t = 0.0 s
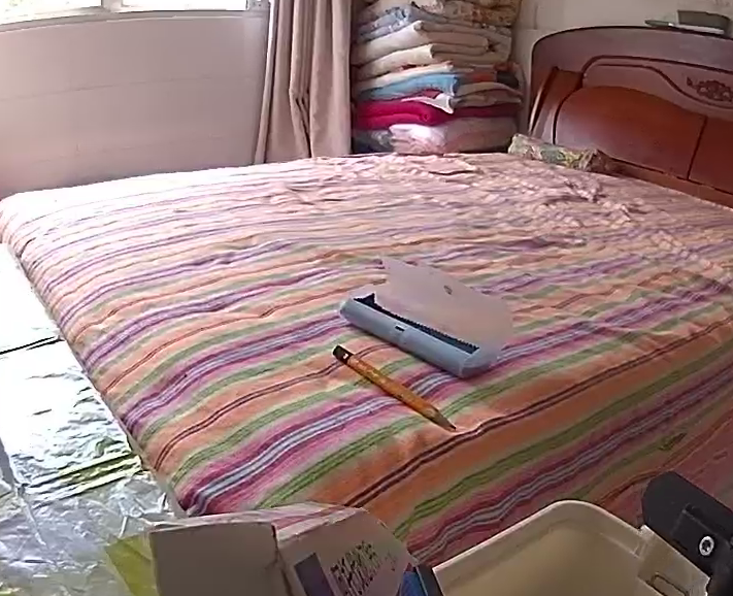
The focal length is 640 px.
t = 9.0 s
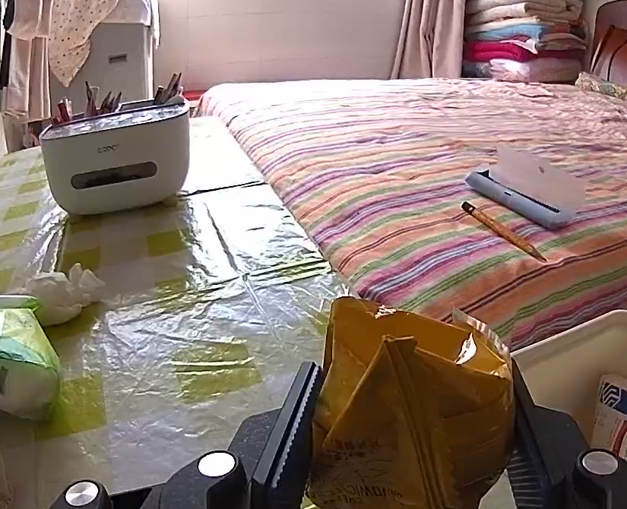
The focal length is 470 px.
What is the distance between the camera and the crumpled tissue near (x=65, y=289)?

0.37m

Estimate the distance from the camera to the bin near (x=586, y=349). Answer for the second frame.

0.33m

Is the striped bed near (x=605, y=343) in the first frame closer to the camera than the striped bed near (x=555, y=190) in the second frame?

nope

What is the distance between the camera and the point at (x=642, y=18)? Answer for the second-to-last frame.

2.19m

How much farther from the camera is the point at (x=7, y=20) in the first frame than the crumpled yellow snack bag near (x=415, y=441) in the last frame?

2.14m

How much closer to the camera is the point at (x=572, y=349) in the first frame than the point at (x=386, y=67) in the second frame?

2.34m

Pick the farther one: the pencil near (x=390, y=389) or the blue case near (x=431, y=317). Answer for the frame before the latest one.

the blue case

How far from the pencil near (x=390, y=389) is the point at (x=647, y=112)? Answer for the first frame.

2.14m

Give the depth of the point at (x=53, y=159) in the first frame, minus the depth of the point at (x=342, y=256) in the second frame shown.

1.99m

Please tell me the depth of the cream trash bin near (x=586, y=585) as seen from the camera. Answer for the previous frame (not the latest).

0.35m

